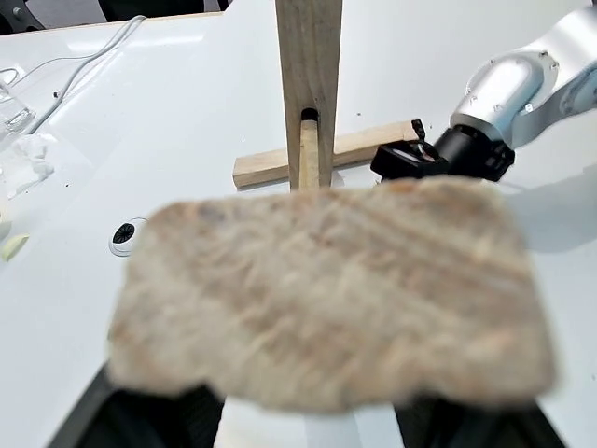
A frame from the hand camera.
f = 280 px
<question>hey which is further back, pixel x=165, y=136 or pixel x=159, y=201</question>
<answer>Pixel x=165, y=136</answer>
<question>Pixel x=576, y=32 is how far from the camera?</question>
<answer>19.7 cm</answer>
<question>What is the depth value of pixel x=174, y=178?</question>
<answer>36.7 cm</answer>
<question>how far pixel x=159, y=201 from pixel x=58, y=241</question>
<answer>12.6 cm</answer>
<question>which is nearer, pixel x=58, y=241 or pixel x=122, y=23</question>
<answer>Pixel x=58, y=241</answer>
<question>More than 19 cm between the camera and pixel x=359, y=133? (Y/N)</question>
<answer>Y</answer>
